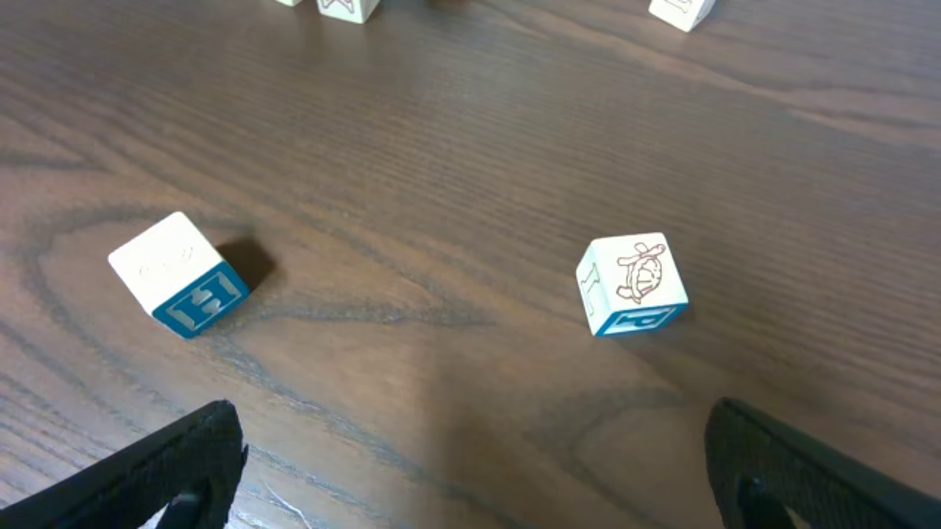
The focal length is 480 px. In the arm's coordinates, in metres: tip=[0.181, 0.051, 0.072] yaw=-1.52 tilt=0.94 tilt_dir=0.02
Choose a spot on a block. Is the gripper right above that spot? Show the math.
Block: at (181, 279)
Where the gripper would land: (456, 478)
Gap right in the image: about -0.099 m
Gap up in the image: about 0.060 m
Image right, in the arm's axes = (cos(yaw), sin(yaw)) = (cos(-1.52), sin(-1.52)) = (0.051, -0.999)
Image up, in the arm's axes = (-sin(yaw), cos(yaw)) = (0.999, 0.051)
Move = gap right * image right + gap up * image up = -0.099 * (0.051, -0.999) + 0.060 * (0.999, 0.051) = (0.055, 0.102) m
Target = tip + move = (0.181, 0.051) + (0.055, 0.102) = (0.236, 0.153) m
Distance to move = sqrt(0.055^2 + 0.102^2) = 0.116 m
Lined up (within 0.02 m)? 0.116 >= 0.02, so no
